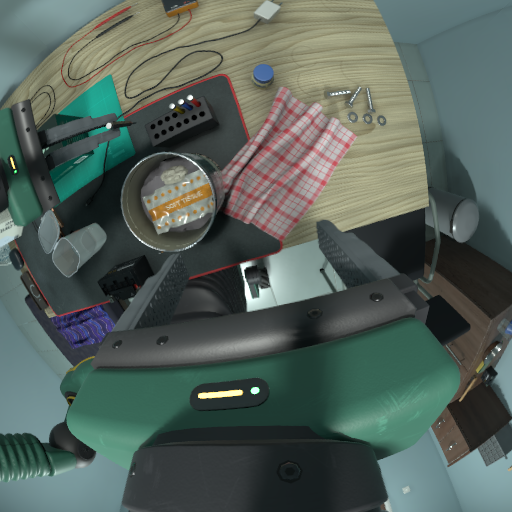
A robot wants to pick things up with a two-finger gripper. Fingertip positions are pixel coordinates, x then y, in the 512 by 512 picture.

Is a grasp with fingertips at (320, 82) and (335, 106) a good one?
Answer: Yes

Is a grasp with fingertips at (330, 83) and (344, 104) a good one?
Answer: No

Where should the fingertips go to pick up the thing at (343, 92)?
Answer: [[335, 85], [339, 101]]

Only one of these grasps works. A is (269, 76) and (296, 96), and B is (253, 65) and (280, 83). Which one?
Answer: B

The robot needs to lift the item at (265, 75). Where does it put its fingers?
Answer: [[245, 76], [278, 81]]

